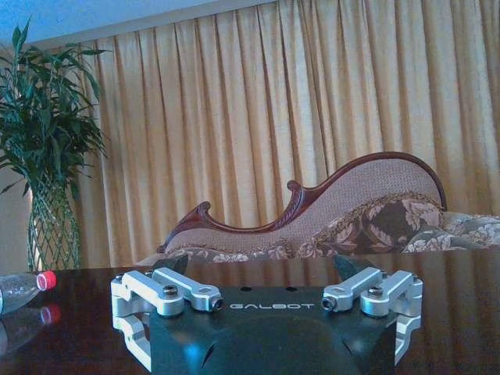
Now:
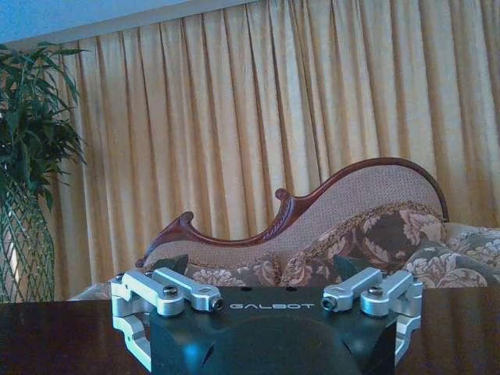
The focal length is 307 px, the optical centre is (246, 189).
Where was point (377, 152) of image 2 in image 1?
[381, 147]
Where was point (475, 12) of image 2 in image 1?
[475, 14]
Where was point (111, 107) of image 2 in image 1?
[128, 103]
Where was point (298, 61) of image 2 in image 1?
[306, 60]
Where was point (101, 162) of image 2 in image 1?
[119, 155]
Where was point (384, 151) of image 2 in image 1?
[388, 145]
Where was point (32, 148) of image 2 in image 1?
[61, 143]
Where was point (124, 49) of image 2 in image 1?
[141, 48]
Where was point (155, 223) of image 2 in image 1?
[170, 214]
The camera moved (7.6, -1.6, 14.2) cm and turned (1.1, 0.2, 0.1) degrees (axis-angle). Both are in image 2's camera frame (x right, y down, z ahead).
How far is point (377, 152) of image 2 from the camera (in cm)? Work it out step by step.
Same point in image 1: (381, 147)
Lens distortion: small
Without the rotation = (381, 147) rotated by (-1.1, -0.2, -0.1) degrees = (379, 153)
Disparity in x = 379 - 377 = 2 px, too small to triangulate
Estimated depth: about 207.7 cm
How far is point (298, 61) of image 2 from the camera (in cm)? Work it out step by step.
Same point in image 1: (306, 60)
Lens distortion: small
Without the rotation = (306, 60) rotated by (-1.1, -0.2, -0.1) degrees = (304, 67)
Disparity in x = 304 - 298 = 6 px, too small to triangulate
Estimated depth: about 214.2 cm
